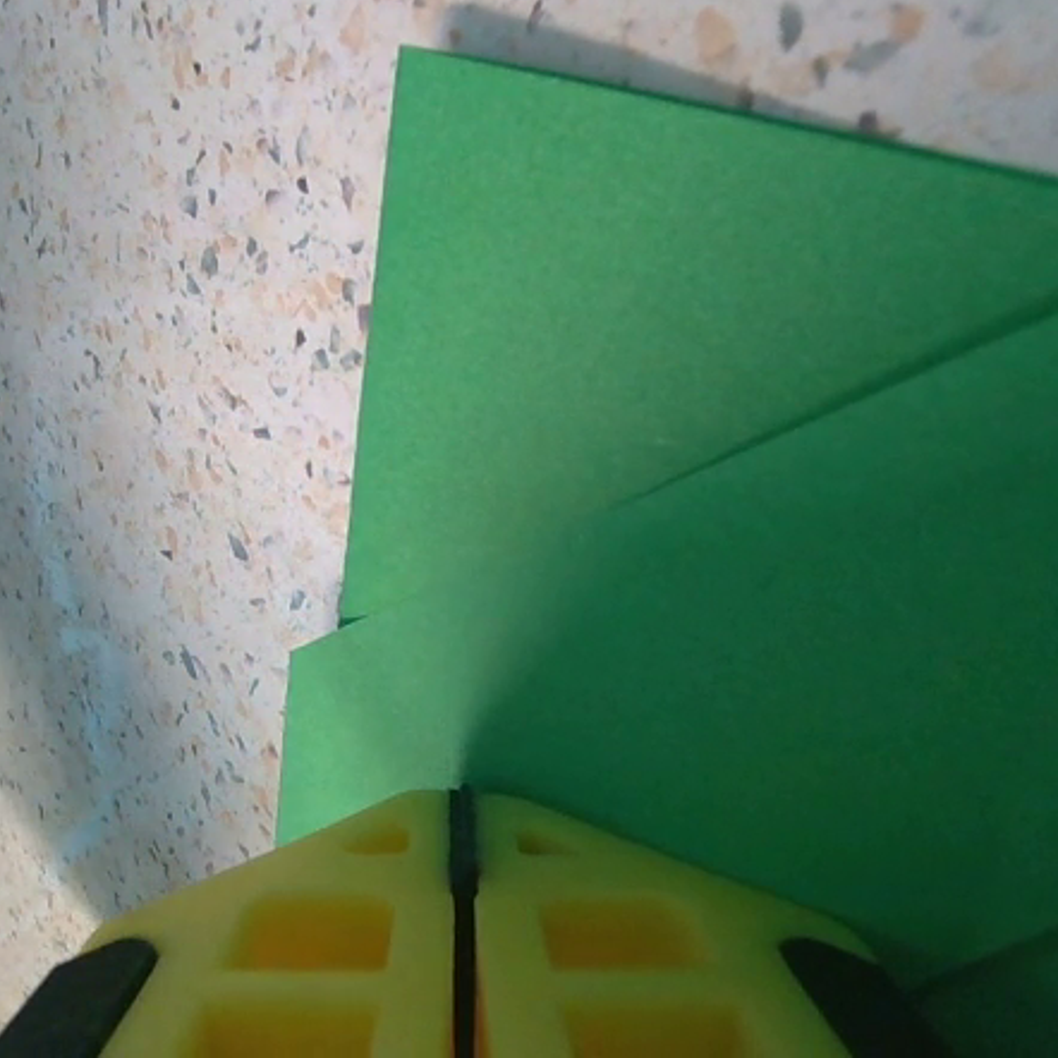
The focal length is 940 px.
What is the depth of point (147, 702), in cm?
14.9
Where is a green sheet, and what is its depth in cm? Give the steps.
Pixel: (884, 669)
Opposite edges: (714, 467), (933, 972)
Span in the image = √((933 - 714)² + (972 - 467)²) = 550 px
True span ≈ 3.8 cm
Distance = focal length × true span / span in the image = 940 × 3.8 / 550 = 6.5 cm
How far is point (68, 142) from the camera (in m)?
0.13
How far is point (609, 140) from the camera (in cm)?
6.6
